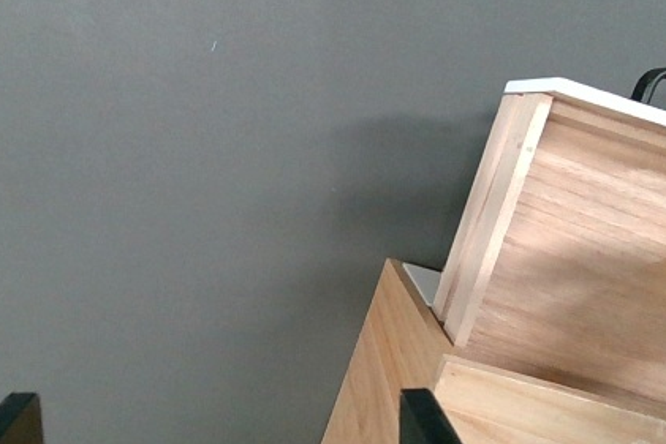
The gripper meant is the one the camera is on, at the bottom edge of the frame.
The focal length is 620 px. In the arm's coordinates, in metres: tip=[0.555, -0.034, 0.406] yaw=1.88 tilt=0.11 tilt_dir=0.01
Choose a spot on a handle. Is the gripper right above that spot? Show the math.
Handle: at (649, 81)
Going straight down, the gripper lands at: (266, 178)
Offset right in the image ≈ 0.259 m
Offset up in the image ≈ 0.087 m
Image right, in the arm's axes = (cos(yaw), sin(yaw)) = (cos(1.88), sin(1.88)) = (-0.304, 0.953)
Image up, in the arm's axes = (-sin(yaw), cos(yaw)) = (-0.953, -0.304)
Move = offset right * image right + offset up * image up = 0.259 * (-0.304, 0.953) + 0.087 * (-0.953, -0.304) = (-0.162, 0.220) m
Goal = tip + move = (0.555, -0.034) + (-0.162, 0.220) = (0.393, 0.186) m
Distance to move = sqrt((-0.162)^2 + 0.220^2) = 0.273 m
Lined up (within 0.02 m)? 0.273 >= 0.02, so no
